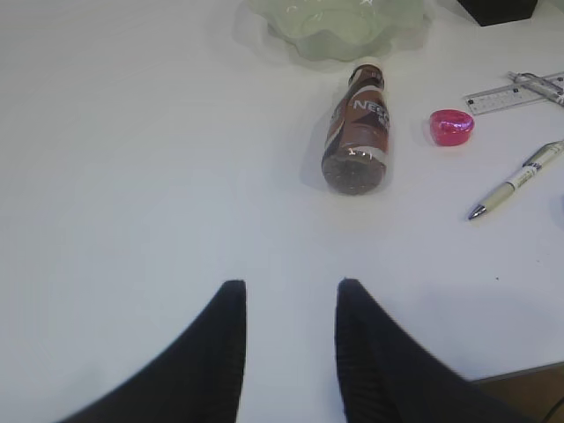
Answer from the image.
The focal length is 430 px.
the bottle at (357, 133) z-depth ... 38.0 centimetres
the surface at (561, 67) depth ... 51.0 centimetres
camera range to the surface at (270, 388) ... 31.2 centimetres
the surface at (317, 19) camera range ... 59.0 centimetres
